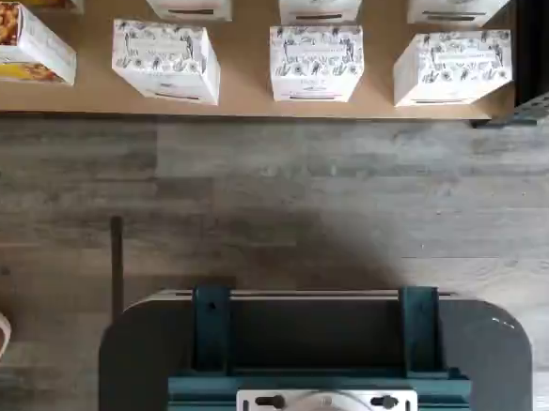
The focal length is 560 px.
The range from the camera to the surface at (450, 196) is 100 cm.
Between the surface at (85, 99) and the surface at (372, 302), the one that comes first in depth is the surface at (372, 302).
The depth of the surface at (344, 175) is 101 cm.
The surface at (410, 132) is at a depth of 101 cm.
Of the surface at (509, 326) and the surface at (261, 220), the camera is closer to the surface at (509, 326).
